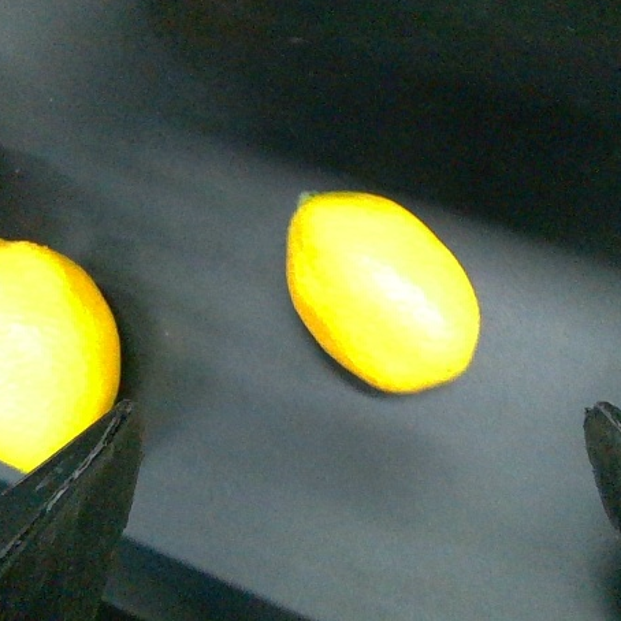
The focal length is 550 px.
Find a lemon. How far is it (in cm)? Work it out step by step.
Pixel: (382, 292)
Edges: (296, 209), (461, 373)
Size in the image = sqrt((461 - 296)^2 + (373 - 209)^2) = 233 px
Actual size: about 8.5 cm
Distance = focal length * actual size / size in the image = 550 * 8.5 / 233 = 20.1 cm
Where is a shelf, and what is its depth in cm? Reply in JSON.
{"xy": [289, 499], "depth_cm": 23.1}
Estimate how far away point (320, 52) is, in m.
0.264
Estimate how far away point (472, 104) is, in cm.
25.1
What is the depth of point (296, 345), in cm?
24.0
